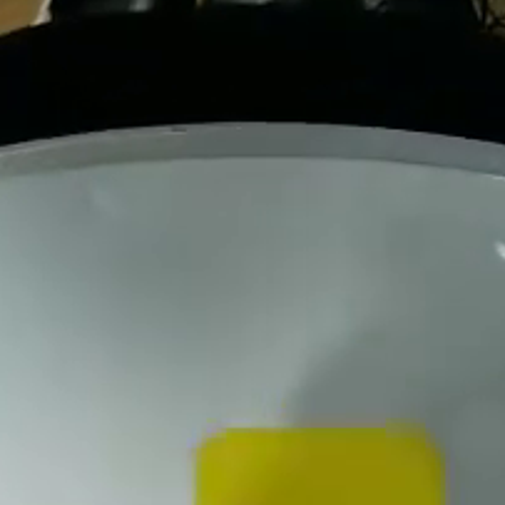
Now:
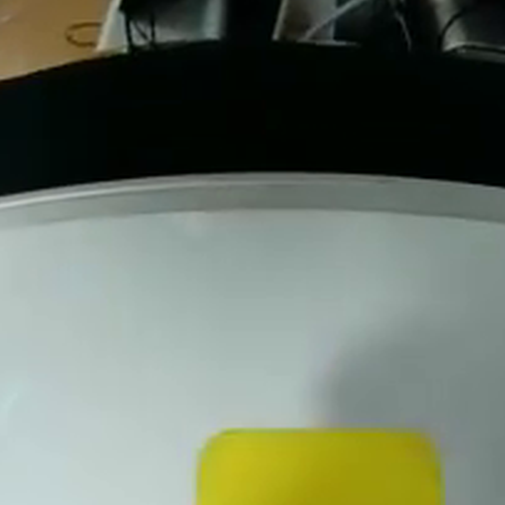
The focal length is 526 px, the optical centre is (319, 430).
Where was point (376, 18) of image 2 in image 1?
[306, 3]
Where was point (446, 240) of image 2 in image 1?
[246, 178]
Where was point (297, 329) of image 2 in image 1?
[81, 282]
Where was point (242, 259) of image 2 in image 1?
[38, 218]
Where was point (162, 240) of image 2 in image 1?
out of view
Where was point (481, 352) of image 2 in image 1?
[278, 293]
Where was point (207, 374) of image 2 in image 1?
out of view
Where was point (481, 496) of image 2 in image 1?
hidden
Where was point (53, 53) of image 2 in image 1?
out of view
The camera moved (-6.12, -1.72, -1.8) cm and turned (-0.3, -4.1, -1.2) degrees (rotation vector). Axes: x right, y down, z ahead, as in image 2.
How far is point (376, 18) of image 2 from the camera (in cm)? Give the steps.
Same point in image 1: (306, 3)
Lens distortion: too large to triangulate
Depth ~ 70.6 cm
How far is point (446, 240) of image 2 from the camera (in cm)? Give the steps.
Same point in image 1: (246, 178)
Lens distortion: too large to triangulate
Depth ~ 19.0 cm
